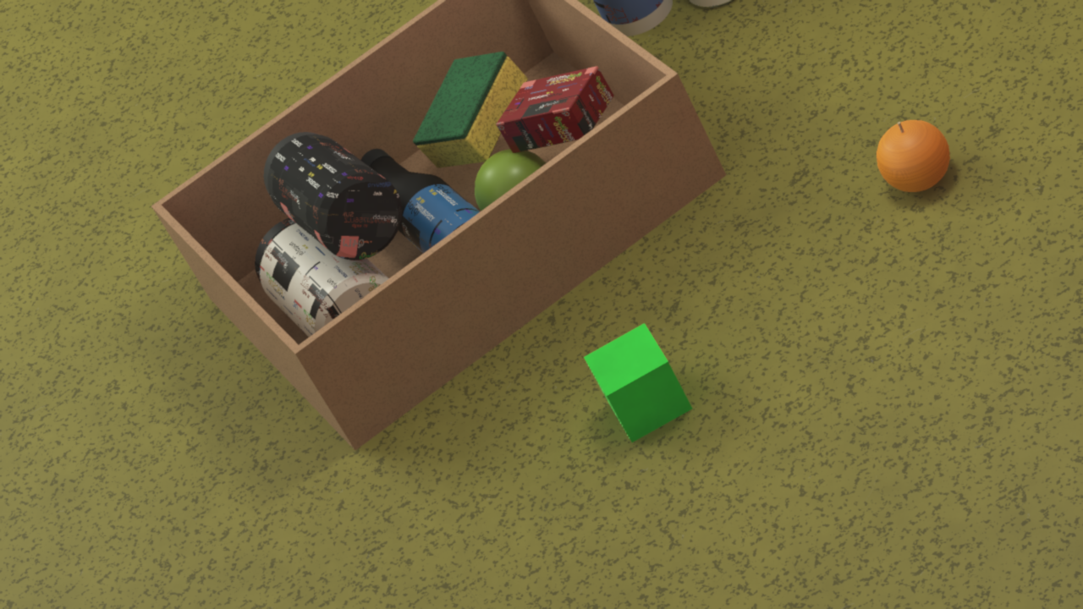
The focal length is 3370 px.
[request] How far are the sponge located at (x=469, y=110) and the box located at (x=555, y=110) from each other?
a) 0.42 metres b) 0.10 metres c) 0.21 metres
[reply] b
[request] Need depth of the jar located at (x=332, y=195) from the camera.
a) 0.80 metres b) 1.51 metres c) 2.83 metres
[reply] c
[request] The sponge located at (x=469, y=110) — depth?
a) 2.94 metres b) 4.35 metres
[reply] a
[request] How far away from the viewer does the cube located at (x=638, y=382) sit?
a) 2.68 metres b) 1.76 metres
[reply] a
